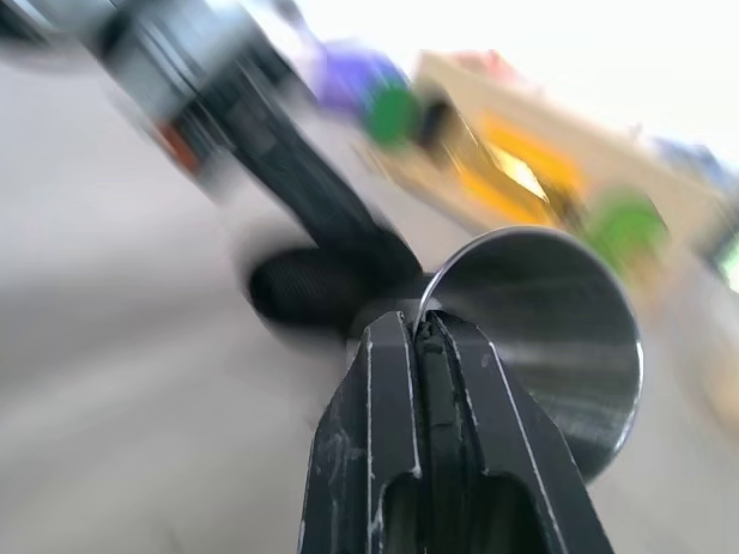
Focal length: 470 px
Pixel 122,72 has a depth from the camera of 163 mm.
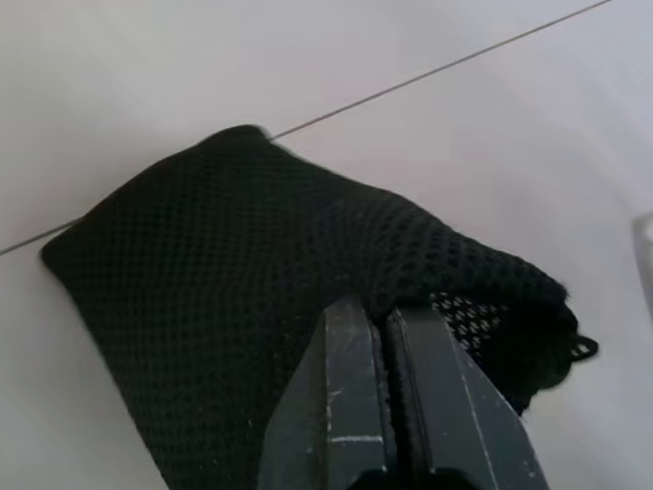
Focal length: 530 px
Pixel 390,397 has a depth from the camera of 69 mm.
